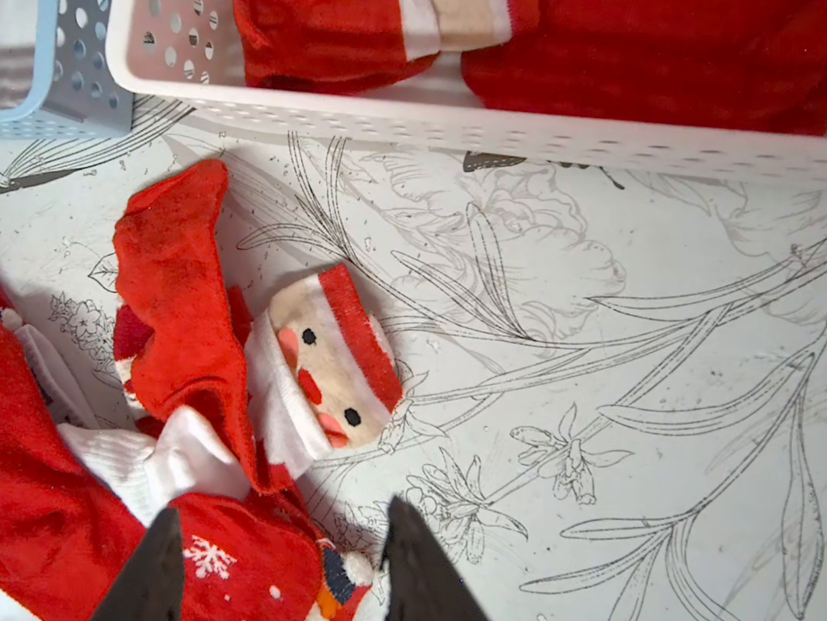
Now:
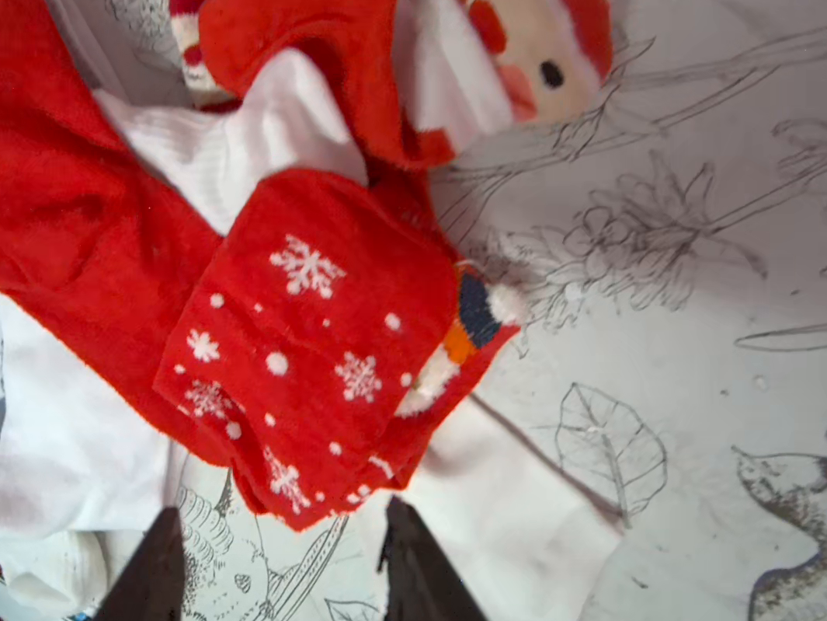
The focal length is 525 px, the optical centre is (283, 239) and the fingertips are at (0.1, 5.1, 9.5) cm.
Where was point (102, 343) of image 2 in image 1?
[68, 613]
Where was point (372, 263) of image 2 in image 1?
[254, 549]
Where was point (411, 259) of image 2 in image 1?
[282, 543]
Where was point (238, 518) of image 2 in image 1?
out of view
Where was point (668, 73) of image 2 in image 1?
[441, 394]
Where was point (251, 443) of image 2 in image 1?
out of view
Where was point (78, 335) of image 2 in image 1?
[49, 609]
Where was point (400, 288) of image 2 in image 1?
[278, 565]
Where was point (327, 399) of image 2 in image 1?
out of view
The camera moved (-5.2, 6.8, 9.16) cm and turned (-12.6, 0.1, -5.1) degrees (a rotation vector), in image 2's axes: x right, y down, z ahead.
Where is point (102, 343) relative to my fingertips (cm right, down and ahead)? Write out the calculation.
Match in image 1: (68, 613)
Lens distortion: small, but non-square pixels can throw off triangulation
Estimated depth ≈ 21.1 cm
Right of the camera ≈ -7.3 cm
Down from the camera ≈ 3.9 cm
From the fingertips = (right, down, depth) - fingertips = (-7.3, 3.9, 21.1) - (0.1, 5.1, 9.5) = (-7.4, -1.2, 11.6) cm
Between the fingers? no
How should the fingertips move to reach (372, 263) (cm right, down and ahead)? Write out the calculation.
Match in image 1: (254, 549)
Lens distortion: small, but non-square pixels can throw off triangulation
Estimated depth ≈ 17.1 cm
Right of the camera = (x - centre x) × depth / focal length = (372 - 283) × 17.1 / 525 = 2.9 cm
Down from the camera = (y - centre y) × depth / focal length = (263 - 239) × 17.1 / 525 = 0.8 cm
From the fingertips = (right, down, depth) - fingertips = (2.9, 0.8, 17.1) - (0.1, 5.1, 9.5) = (2.8, -4.3, 7.6) cm
Between the fingers? no
